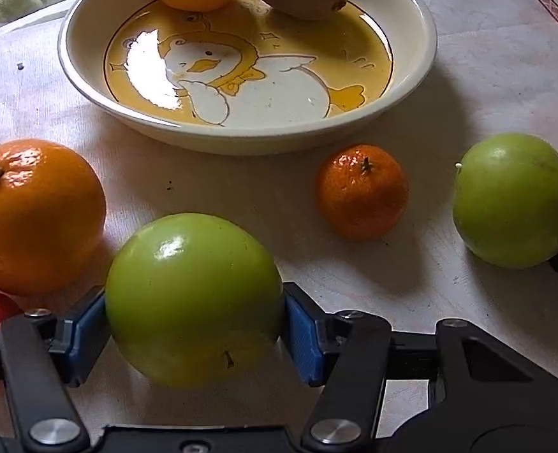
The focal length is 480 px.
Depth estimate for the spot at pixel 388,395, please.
I'd say 15.6 centimetres.
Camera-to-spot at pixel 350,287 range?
Roughly 18.2 centimetres.
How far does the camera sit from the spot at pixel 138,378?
Depth: 15.7 centimetres.
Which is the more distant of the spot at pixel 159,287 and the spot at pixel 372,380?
The spot at pixel 159,287 is farther.
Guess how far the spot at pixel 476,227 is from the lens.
17.0 centimetres or so.
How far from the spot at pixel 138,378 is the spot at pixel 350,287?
8.6 centimetres or so.
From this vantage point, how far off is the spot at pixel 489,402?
The spot at pixel 489,402 sits about 7.1 centimetres away.
